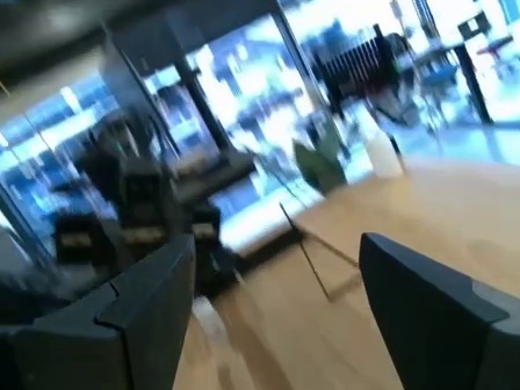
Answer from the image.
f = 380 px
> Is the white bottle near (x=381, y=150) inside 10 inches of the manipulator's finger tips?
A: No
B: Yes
A
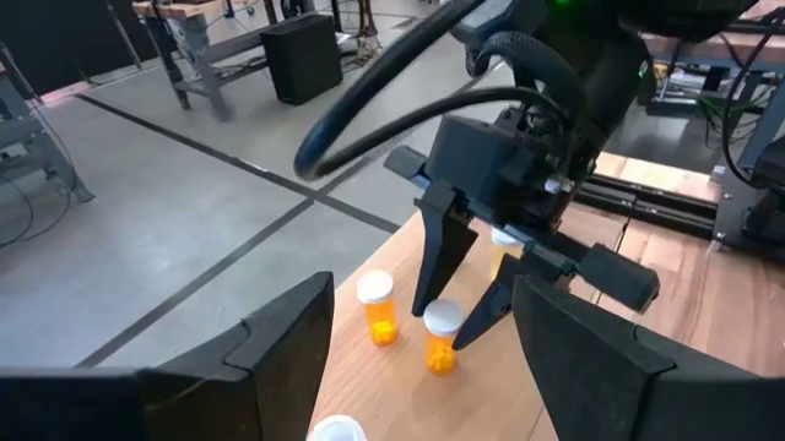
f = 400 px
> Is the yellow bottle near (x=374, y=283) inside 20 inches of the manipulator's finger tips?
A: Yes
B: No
A
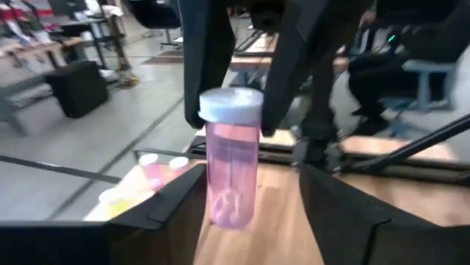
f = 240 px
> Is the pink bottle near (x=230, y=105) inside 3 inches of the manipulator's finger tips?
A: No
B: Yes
B
